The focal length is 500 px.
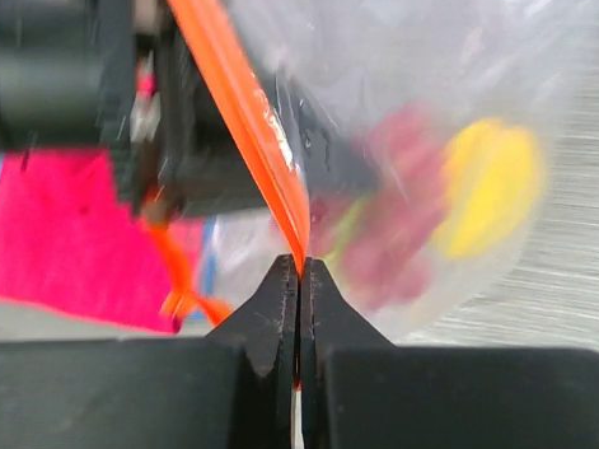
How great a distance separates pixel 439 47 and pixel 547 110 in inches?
3.90

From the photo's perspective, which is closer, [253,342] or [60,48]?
[253,342]

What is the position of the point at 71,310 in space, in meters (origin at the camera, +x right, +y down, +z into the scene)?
(-0.198, 0.075, 0.437)

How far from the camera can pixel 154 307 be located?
41.3 centimetres

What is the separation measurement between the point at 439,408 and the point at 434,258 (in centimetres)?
34.8

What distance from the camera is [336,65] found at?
399 millimetres

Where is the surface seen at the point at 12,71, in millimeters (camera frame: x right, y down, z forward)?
(-94, -50, 162)

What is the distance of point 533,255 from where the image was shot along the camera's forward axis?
14.71 inches

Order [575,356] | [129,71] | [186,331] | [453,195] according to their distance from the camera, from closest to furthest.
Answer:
[575,356] → [129,71] → [453,195] → [186,331]

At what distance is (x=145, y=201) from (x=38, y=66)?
56mm

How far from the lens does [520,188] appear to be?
0.369 meters

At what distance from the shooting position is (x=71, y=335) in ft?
1.573

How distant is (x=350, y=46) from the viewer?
405mm

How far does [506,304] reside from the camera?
0.377m

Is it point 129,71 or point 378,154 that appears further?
point 378,154

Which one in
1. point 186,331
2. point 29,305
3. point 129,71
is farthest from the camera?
point 29,305

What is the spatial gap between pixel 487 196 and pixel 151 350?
1.181ft

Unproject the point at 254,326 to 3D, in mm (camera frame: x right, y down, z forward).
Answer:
(-8, 18, 91)

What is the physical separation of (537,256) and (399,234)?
0.354 ft

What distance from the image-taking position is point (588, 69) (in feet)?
1.215

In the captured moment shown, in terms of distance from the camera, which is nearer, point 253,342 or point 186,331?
point 253,342

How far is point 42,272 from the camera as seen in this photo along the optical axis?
438mm
